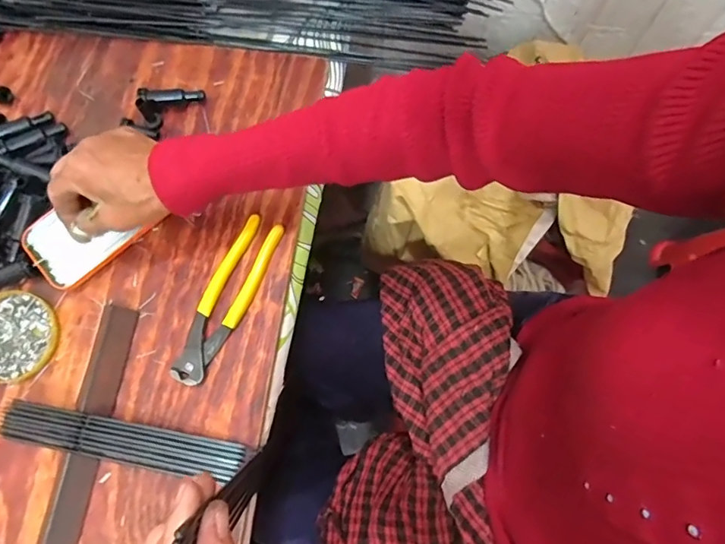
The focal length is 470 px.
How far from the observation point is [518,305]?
0.619 metres

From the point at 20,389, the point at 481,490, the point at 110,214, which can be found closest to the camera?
the point at 110,214

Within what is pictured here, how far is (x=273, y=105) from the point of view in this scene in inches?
19.80

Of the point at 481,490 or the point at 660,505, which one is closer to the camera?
the point at 660,505

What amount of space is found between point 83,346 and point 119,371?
0.154 feet

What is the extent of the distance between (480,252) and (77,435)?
0.642 meters

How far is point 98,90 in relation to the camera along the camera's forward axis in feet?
1.666

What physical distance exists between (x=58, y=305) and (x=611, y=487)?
0.470 metres

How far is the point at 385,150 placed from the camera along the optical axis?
348 millimetres

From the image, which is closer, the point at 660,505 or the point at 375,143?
the point at 660,505

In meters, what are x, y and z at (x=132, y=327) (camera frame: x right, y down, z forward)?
(-0.216, 0.052, 0.433)

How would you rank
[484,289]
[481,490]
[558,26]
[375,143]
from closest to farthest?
[375,143]
[481,490]
[484,289]
[558,26]

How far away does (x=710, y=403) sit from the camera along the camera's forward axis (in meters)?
0.201

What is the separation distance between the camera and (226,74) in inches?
20.02

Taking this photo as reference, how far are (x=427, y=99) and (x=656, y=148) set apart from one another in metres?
0.154

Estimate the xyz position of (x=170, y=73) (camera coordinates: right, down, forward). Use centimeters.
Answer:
(-21.2, -21.9, 51.2)

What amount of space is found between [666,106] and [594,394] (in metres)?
0.171

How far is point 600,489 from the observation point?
279 mm

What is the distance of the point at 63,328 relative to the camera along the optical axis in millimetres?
436

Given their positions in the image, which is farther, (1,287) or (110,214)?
(1,287)

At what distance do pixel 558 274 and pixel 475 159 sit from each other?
0.656m

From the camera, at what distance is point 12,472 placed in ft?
1.330

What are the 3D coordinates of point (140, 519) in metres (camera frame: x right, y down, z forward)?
(-0.189, 0.211, 0.394)
